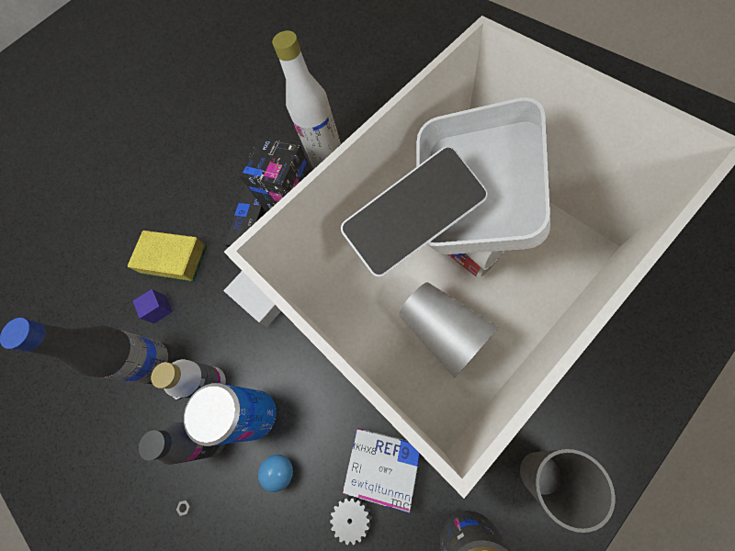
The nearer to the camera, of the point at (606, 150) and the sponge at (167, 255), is the point at (606, 150).
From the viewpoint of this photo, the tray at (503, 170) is 17 inches away.
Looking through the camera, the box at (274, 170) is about 21 inches away.
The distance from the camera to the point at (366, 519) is 18 inches.
